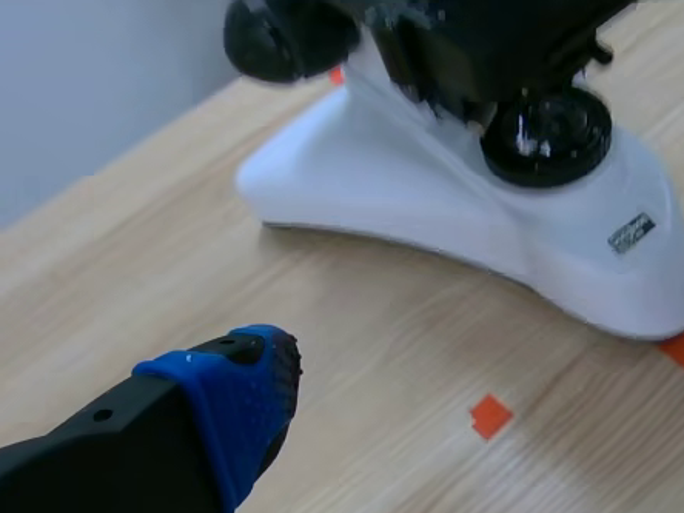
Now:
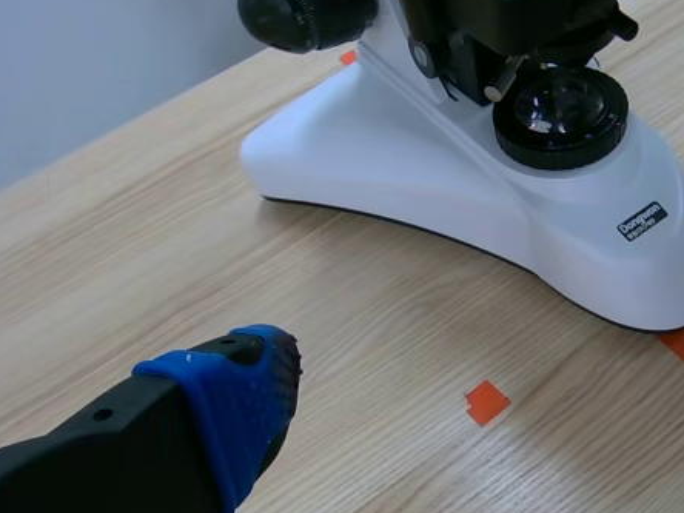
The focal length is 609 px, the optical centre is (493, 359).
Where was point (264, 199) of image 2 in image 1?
[263, 225]
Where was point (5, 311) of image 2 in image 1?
[24, 350]
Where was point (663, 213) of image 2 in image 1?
[651, 224]
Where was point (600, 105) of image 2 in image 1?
[584, 121]
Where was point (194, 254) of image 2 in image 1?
[200, 283]
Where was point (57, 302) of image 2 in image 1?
[73, 338]
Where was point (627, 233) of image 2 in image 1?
[617, 245]
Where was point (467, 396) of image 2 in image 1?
[471, 411]
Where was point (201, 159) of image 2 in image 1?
[200, 187]
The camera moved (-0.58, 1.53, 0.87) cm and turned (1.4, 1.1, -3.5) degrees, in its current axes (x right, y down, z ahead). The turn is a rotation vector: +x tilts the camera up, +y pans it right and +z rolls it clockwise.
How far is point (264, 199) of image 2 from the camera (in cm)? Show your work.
Match in image 1: (263, 225)
Lens distortion: small
Corrected for the turn = (263, 225) rotated by (-1.4, -1.1, 3.5) degrees = (259, 225)
Disparity in y = 225 - 199 = 26 px
Pixels from centre = 225 - 359 = -134 px
Depth = (focal length * move down - pixels from centre * move ahead) / disparity = (609 * 1.53 - (-134) * 0.87) / 26 = (931.77 - (-116.58)) / 26 = 1048.35 / 26 = 40.3 cm
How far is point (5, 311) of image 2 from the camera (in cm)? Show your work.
Match in image 1: (24, 350)
Lens distortion: too large to triangulate
Depth by eye ~ 38.7 cm
